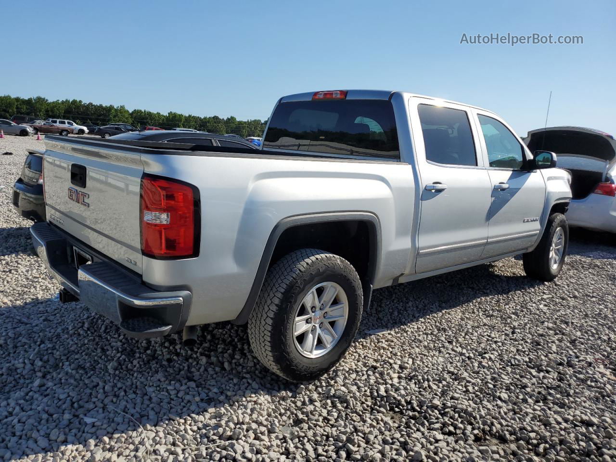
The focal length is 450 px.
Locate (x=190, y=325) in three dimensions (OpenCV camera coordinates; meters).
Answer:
(-0.66, 0.53, 2.54)

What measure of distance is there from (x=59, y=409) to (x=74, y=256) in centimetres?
98

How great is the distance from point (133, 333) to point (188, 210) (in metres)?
0.67

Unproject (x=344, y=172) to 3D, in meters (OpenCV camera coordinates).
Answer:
(0.24, -0.38, 2.94)

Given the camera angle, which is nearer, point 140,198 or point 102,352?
point 140,198

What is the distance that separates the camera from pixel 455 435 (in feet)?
8.45

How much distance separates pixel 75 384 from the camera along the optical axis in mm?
2818

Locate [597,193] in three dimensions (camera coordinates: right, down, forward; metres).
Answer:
(4.81, -0.63, 7.47)

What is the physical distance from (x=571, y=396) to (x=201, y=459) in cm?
243

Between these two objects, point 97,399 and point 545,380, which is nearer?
point 97,399

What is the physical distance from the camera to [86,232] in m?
2.85

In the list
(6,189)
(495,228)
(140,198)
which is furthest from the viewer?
(6,189)

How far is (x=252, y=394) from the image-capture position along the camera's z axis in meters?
2.82

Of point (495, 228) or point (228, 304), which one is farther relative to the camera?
point (495, 228)

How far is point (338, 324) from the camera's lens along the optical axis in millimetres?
3055

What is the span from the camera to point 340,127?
3986mm

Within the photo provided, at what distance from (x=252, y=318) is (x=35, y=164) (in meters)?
4.18

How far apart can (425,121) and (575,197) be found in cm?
540

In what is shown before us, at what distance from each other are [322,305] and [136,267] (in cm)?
118

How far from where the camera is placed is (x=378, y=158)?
365 cm

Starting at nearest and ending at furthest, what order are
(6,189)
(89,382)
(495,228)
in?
(89,382) → (495,228) → (6,189)

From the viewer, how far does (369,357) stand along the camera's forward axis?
3.39m

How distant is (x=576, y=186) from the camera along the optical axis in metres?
7.89
